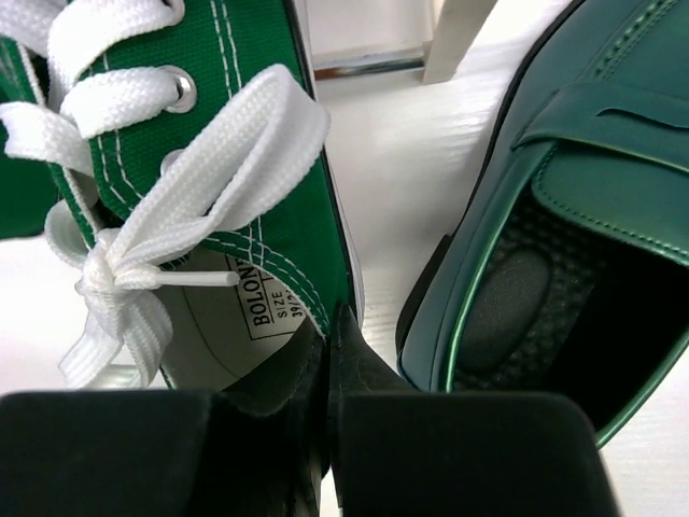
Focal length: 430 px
What depth would a depth sensor at the camera report for the spot at pixel column 39, row 333?
Answer:
Estimated at 11.1 inches.
How much further from the camera does the spot at pixel column 75, row 298 appear to be than the spot at pixel column 531, row 85?
Answer:
Close to 3.1 inches.
Of the spot at pixel column 214, row 323 and the spot at pixel column 167, row 396, which lies nearer to the camera?
Answer:
The nearer one is the spot at pixel column 167, row 396.
Let me know the depth of the spot at pixel column 672, row 110.
Answer:
It's roughly 5.9 inches from the lens.
What is the depth value of the spot at pixel column 235, row 238?
Answer:
Approximately 4.2 inches.
What's the straight distance from the spot at pixel column 235, row 238 over to the spot at pixel column 214, row 323?
Answer:
Approximately 2.0 inches.
